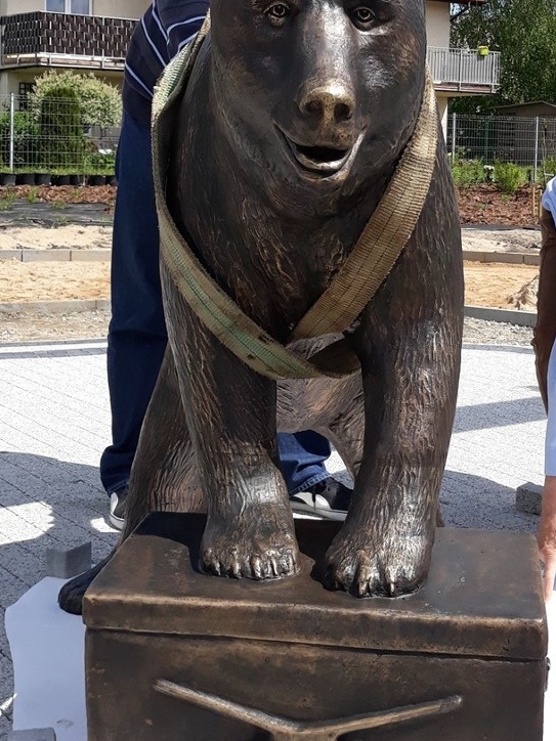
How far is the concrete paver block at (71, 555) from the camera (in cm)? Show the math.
Opposite edges: (44, 558), (92, 558)
Actual size ≈ 11.0 cm
Size in pixels = 92 - 44 = 48 px
Focal length ≈ 1250 px
Distance = focal length × actual size / size in pixels = 1250 × 11.0 / 48 = 286.5 cm
